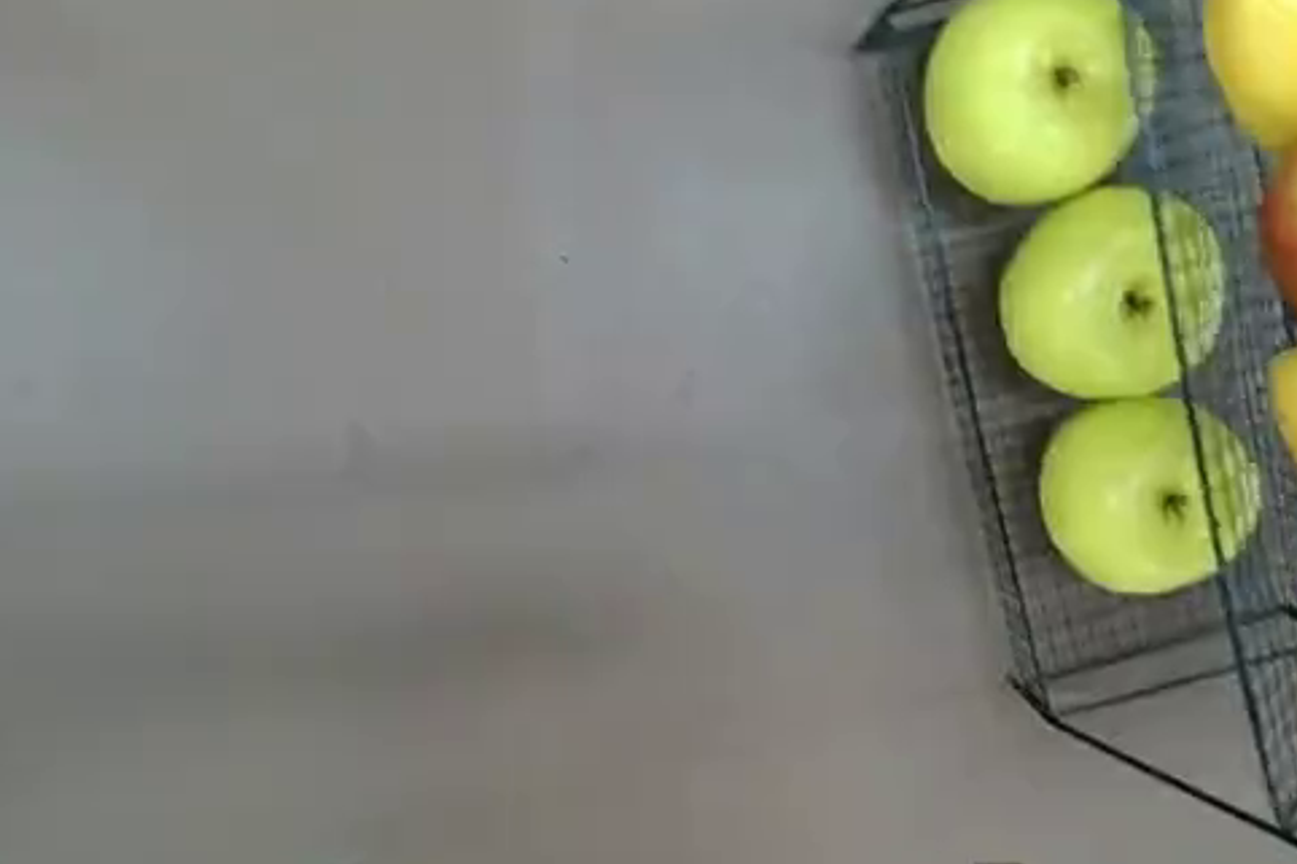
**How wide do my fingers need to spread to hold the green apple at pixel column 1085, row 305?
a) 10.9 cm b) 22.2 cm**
a

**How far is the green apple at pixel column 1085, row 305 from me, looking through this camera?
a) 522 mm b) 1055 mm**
a

